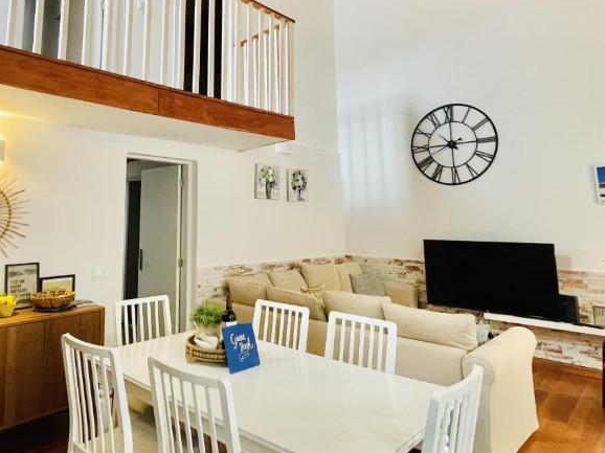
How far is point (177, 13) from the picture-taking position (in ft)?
14.1

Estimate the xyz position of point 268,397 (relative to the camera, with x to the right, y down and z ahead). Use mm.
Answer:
(-172, 745, 2192)

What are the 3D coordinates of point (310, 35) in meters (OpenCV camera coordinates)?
(0.10, -2.83, 6.60)

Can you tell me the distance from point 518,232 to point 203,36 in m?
4.41

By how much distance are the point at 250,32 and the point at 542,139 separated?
3449 millimetres

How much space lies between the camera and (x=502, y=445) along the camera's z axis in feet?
10.8

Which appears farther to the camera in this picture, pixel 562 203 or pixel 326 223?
pixel 326 223

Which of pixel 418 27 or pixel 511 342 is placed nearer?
pixel 511 342

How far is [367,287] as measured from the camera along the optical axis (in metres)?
6.55

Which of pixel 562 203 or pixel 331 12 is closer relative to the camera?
pixel 562 203

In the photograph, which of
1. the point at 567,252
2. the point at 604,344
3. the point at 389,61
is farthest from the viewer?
the point at 389,61

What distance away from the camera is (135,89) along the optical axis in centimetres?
319

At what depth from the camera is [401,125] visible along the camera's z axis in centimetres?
645

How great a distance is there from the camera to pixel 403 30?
6397 millimetres

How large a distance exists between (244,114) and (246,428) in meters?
2.92

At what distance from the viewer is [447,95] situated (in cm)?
607

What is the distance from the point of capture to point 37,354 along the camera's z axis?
10.1 feet

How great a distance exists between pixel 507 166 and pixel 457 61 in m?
1.45

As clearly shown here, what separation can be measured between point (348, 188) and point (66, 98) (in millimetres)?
4721

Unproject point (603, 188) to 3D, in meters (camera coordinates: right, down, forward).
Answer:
(3.00, -0.44, 5.24)

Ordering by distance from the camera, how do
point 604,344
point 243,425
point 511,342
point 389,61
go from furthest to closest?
point 389,61 → point 604,344 → point 511,342 → point 243,425

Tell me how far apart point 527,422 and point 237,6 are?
423 centimetres

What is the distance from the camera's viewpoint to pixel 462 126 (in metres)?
5.99
